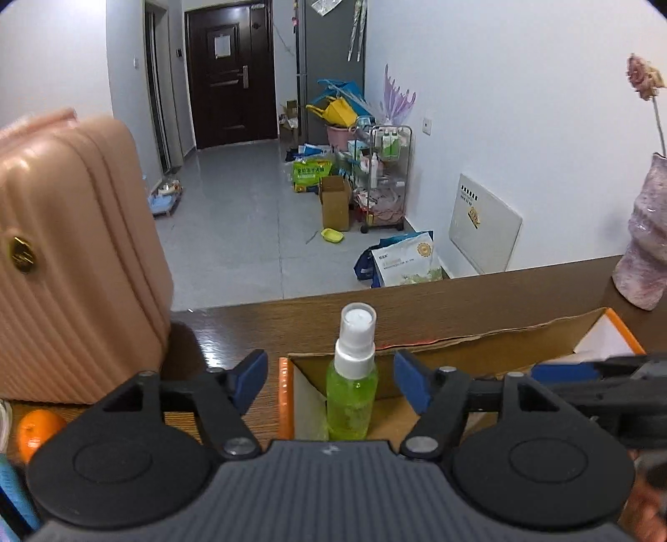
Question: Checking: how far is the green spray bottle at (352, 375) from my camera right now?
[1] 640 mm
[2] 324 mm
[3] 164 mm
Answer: 3

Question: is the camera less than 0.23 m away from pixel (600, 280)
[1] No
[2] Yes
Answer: 1

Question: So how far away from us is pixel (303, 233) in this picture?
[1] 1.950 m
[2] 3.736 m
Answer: 1

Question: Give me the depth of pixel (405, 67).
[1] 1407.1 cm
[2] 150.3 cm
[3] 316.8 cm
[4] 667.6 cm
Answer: 2

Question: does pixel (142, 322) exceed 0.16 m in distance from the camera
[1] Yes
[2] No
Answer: 1

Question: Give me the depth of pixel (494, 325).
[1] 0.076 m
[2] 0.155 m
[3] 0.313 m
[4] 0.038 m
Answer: 3

